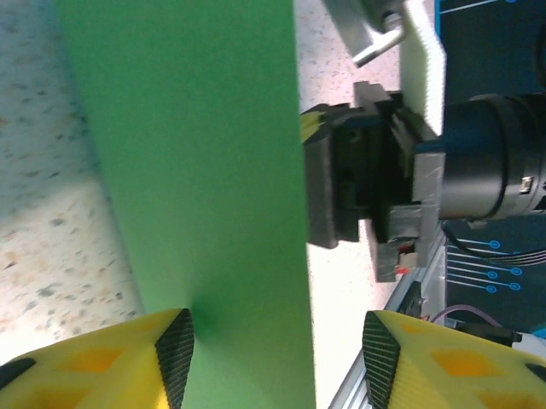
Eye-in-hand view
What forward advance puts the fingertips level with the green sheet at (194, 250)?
0.9 cm

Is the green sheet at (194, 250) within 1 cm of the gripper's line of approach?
no

